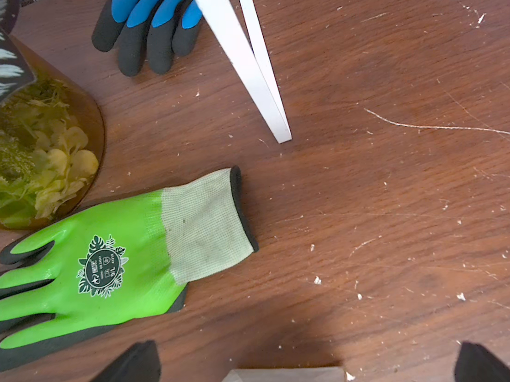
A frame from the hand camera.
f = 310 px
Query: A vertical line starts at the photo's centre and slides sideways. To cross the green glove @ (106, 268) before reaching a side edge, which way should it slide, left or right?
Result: left
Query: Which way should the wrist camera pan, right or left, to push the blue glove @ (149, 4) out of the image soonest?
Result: right
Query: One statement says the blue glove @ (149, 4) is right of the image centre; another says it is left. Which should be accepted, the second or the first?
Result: the second
